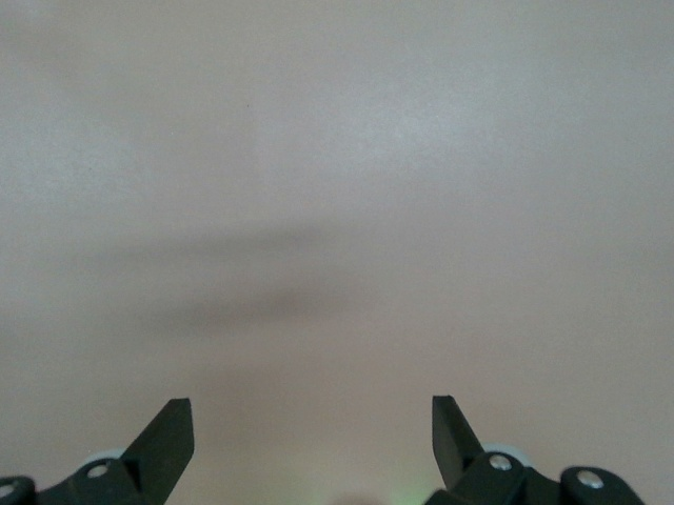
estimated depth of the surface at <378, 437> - 675 mm.
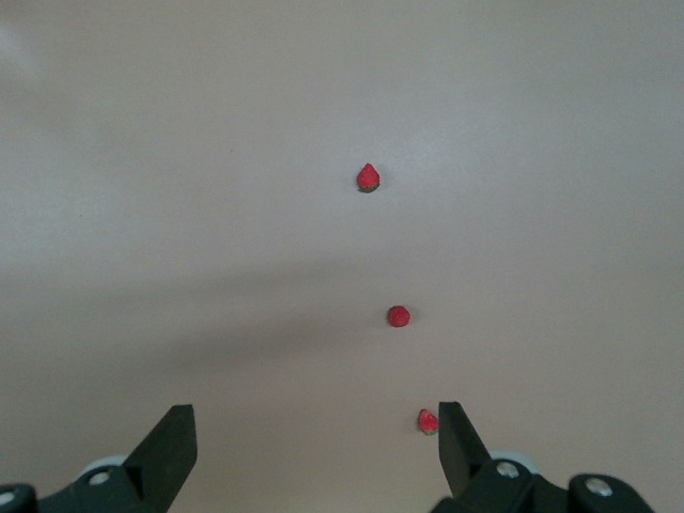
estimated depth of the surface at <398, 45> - 584 mm.
